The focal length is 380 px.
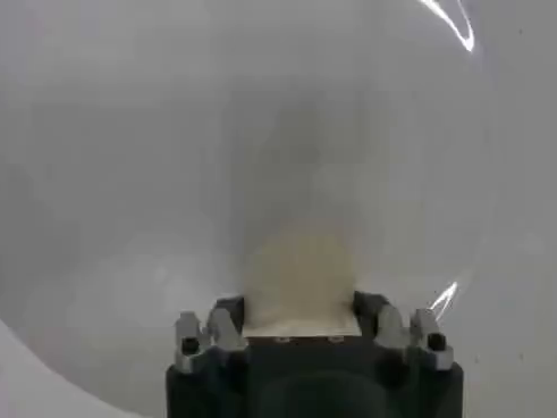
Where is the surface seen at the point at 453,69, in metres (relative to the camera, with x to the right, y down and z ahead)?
(0.123, -0.098, 0.263)

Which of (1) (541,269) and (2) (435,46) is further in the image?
(1) (541,269)

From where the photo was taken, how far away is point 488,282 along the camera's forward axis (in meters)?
0.29

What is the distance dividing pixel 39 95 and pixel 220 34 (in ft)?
0.34

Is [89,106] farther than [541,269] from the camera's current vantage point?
No

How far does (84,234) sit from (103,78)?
0.09 metres

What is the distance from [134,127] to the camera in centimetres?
21.6

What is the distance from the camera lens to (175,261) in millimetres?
231

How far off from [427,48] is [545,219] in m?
0.17

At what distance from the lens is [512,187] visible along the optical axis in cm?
29.2

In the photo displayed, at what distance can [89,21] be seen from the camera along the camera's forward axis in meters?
0.20

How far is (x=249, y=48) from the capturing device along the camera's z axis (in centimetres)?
22.7

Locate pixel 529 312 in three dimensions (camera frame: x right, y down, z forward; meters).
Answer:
(0.212, 0.088, 0.310)

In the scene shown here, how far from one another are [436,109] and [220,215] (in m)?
0.17

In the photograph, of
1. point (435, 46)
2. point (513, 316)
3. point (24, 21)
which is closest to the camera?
point (24, 21)

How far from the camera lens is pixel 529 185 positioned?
0.29m

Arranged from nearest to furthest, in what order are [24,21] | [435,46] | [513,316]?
[24,21] → [435,46] → [513,316]

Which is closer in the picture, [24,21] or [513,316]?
[24,21]

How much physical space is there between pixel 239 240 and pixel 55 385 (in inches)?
5.50

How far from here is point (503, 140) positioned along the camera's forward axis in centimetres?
28.2

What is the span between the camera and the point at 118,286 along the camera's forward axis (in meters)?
0.22

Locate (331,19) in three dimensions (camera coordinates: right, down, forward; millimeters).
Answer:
(34, -119, 237)

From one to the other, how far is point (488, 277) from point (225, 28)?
0.869 ft
